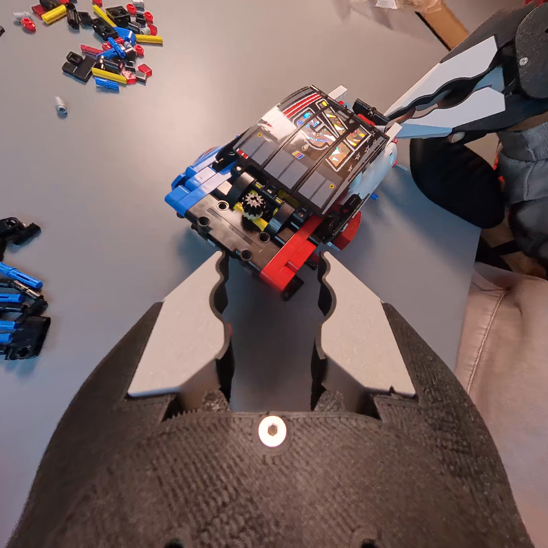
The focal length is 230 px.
Operator: What's the z-distance of the spot at <245, 80> from the camera?
Robot: 0.247 meters
Operator: What distance is the spot at <244, 512> from the camera at?
Robot: 0.040 meters
Operator: how far away is the spot at <518, 62> from the camera in this shot
Robot: 0.198 meters
Operator: the spot at <377, 293> further than 0.2 meters from cam
(Y/N)
Robot: Y
Operator: What depth does the camera see the spot at <16, 348> at?
Robot: 0.125 meters
Operator: What's the depth to the spot at <10, 177>?
Robot: 0.148 meters
Operator: Looking at this photo, what's the depth of the spot at <11, 136>?
Robot: 0.154 meters
